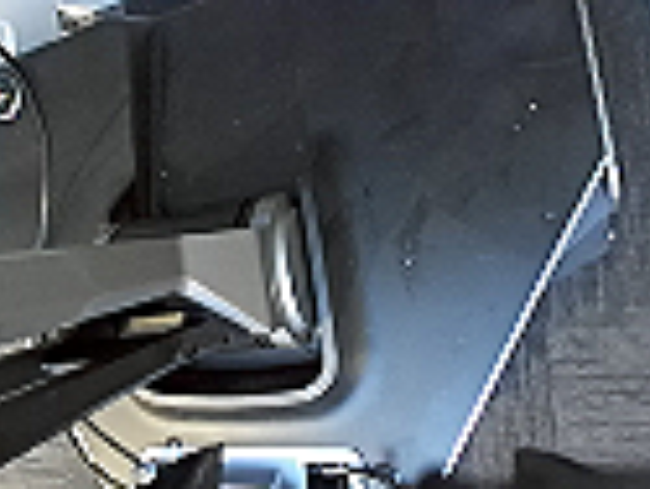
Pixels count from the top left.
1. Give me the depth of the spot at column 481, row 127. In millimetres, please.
386 millimetres, roughly.
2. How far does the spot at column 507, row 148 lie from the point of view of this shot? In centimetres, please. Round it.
It's roughly 38 centimetres from the lens.
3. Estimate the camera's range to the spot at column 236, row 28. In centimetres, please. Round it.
Estimated at 50 centimetres.
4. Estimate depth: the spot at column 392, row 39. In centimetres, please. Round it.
Close to 41 centimetres.
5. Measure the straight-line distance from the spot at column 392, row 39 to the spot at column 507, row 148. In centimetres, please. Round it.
Somewhere around 14 centimetres.
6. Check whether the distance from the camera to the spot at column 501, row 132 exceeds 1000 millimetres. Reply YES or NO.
NO
